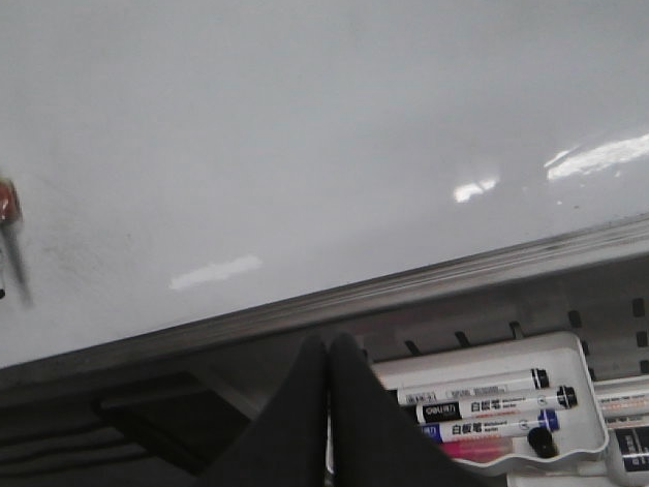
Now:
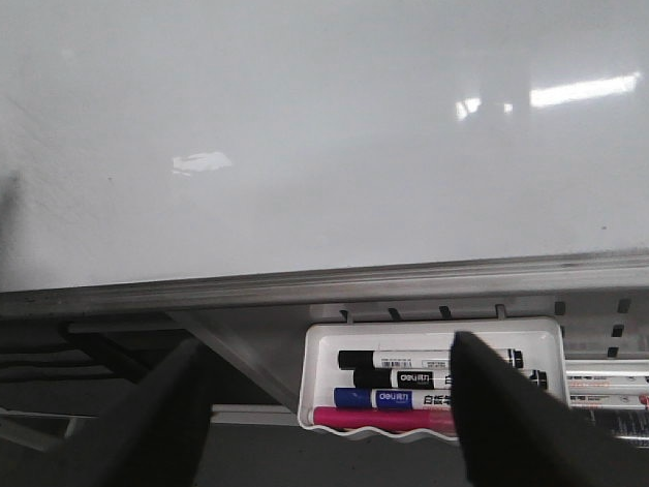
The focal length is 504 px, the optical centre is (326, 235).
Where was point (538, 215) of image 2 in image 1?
[514, 205]
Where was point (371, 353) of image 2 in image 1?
[395, 391]
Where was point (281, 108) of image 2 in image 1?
[270, 145]
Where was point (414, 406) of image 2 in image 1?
[444, 439]
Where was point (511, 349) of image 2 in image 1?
[534, 369]
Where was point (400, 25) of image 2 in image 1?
[362, 58]
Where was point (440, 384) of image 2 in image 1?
[467, 412]
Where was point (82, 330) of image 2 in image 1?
[114, 406]
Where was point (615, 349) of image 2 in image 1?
[647, 363]
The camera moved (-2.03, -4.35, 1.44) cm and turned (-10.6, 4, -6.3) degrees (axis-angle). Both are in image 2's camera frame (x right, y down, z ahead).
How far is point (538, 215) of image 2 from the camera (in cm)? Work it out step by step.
Match in image 1: (514, 205)
Lens distortion: small
With the camera's turn undone = (514, 205) rotated by (10.6, -4, 6.3) degrees = (486, 131)
Disparity in y = 131 - 215 = -84 px
Pixels from centre = 131 - 235 = -104 px
Depth = (focal length * move down - pixels from centre * move ahead) / disparity = (504 * (-4.35) - (-104) * 1.44) / (-84) = (-2192.4 - (-149.76)) / (-84) = -2042.64 / (-84) = 24.3 cm
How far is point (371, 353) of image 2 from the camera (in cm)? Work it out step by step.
Match in image 1: (395, 391)
Lens distortion: small
With the camera's turn undone = (395, 391) rotated by (10.6, -4, 6.3) degrees = (346, 297)
Disparity in y = 297 - 353 = -56 px
Pixels from centre = 297 - 235 = 62 px
Depth = (focal length * move down - pixels from centre * move ahead) / disparity = (504 * (-4.35) - 62 * 1.44) / (-56) = (-2192.4 - 89.28) / (-56) = -2281.68 / (-56) = 40.7 cm
